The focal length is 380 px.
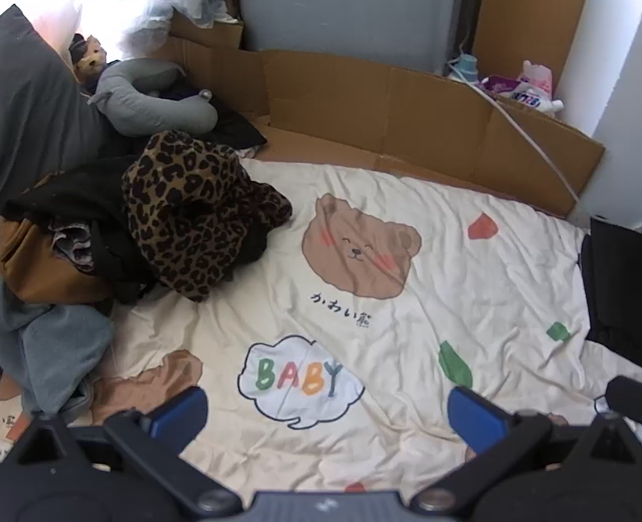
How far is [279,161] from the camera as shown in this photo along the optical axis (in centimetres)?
80.9

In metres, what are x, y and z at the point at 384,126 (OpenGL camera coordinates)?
(0.133, 0.290, -0.760)

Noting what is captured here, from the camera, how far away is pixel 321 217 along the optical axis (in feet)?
2.196

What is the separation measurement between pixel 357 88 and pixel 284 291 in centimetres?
44.9

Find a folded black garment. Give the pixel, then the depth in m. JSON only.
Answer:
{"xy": [629, 299], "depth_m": 0.521}

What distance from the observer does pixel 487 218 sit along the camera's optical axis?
2.219ft

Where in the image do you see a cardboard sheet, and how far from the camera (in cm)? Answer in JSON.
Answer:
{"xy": [381, 117], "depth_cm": 74.8}

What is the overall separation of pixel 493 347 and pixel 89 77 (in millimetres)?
936

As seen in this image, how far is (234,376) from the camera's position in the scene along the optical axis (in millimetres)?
503

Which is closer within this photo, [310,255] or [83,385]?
[83,385]

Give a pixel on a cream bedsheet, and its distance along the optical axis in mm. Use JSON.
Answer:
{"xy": [457, 299], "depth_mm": 575}

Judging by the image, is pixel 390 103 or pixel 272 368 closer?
pixel 272 368

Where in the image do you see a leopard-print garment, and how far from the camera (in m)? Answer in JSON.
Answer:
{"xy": [194, 218], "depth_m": 0.502}

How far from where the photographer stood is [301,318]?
55.4 cm

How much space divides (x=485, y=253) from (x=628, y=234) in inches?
14.47

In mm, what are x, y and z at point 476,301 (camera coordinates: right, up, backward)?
(251, -62, -571)

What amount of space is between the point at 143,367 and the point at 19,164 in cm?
44.3

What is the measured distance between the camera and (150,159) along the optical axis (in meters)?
0.449

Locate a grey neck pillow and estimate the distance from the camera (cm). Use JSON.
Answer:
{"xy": [151, 102], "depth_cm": 63.2}

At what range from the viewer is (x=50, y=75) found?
513 mm

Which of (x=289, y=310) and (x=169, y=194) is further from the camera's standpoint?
(x=289, y=310)

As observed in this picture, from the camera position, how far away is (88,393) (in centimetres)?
44.2
